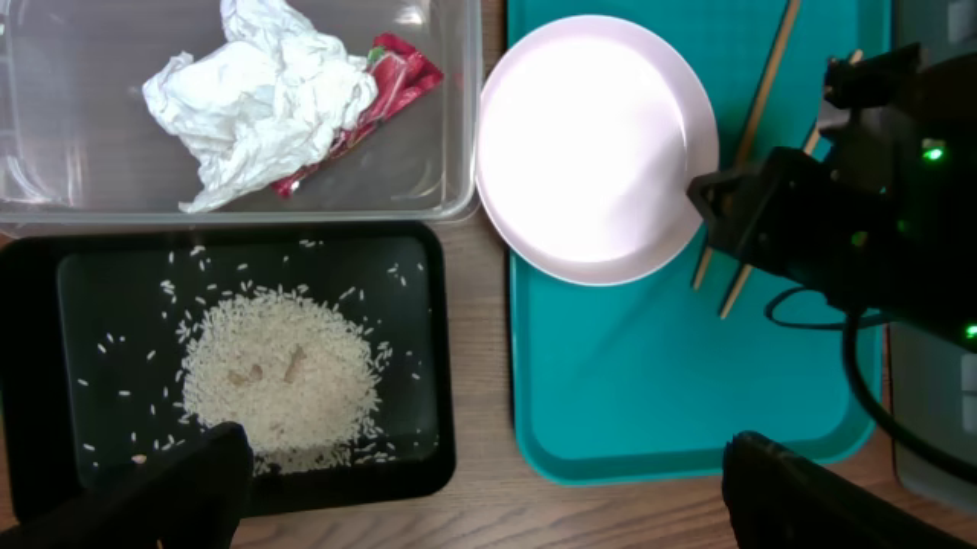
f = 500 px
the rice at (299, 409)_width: 13.2 centimetres.
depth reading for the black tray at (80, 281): 33.1 centimetres.
